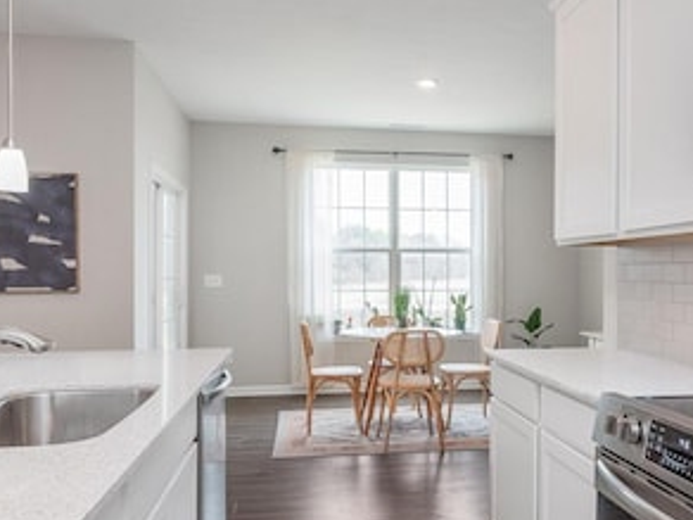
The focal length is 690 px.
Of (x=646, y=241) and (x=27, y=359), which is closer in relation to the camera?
(x=646, y=241)

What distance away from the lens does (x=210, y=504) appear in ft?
8.10

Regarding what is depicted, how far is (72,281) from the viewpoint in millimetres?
4156

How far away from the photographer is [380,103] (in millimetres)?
5516

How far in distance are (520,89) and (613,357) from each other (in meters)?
2.89

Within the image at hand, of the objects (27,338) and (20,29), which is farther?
(20,29)

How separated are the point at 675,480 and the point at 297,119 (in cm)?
539

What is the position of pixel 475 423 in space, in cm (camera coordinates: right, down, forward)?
(102, 128, 527)

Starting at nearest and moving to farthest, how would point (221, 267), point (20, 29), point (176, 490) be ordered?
point (176, 490)
point (20, 29)
point (221, 267)

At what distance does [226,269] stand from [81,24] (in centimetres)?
294

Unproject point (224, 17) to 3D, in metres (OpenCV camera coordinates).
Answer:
(-0.62, -1.27, 3.73)

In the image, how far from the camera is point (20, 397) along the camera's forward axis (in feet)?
7.05

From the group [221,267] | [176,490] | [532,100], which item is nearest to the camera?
[176,490]

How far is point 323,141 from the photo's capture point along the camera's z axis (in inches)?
259

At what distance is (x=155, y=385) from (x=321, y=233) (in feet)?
14.2

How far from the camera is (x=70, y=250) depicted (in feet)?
13.6

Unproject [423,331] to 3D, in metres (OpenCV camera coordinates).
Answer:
(0.53, 0.48, 4.59)

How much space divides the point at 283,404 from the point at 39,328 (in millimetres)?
2408

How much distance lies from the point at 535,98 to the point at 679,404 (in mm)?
4062

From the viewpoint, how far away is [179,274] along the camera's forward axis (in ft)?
19.8

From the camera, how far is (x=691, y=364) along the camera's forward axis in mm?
2336

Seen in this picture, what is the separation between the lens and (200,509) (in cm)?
234
